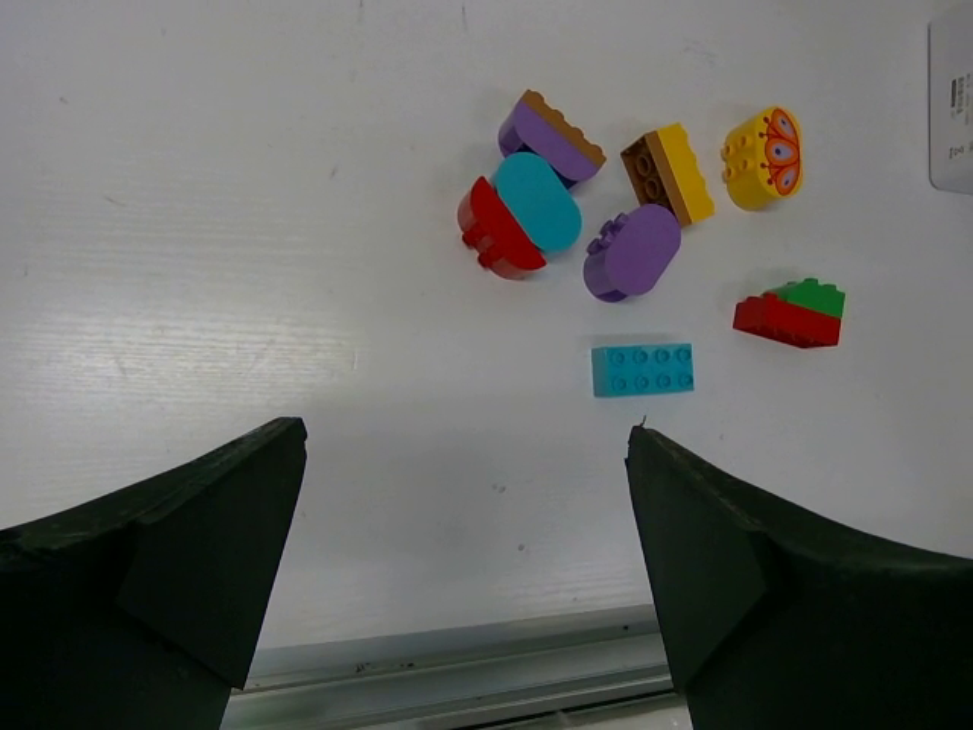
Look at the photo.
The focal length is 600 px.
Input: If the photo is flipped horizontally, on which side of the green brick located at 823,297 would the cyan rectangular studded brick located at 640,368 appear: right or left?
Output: right
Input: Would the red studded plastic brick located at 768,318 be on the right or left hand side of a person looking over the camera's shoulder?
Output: right
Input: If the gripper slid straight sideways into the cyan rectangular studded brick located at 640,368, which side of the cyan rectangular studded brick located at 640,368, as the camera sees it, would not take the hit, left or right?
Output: right
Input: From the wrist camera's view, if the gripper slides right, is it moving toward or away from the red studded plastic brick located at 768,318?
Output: toward
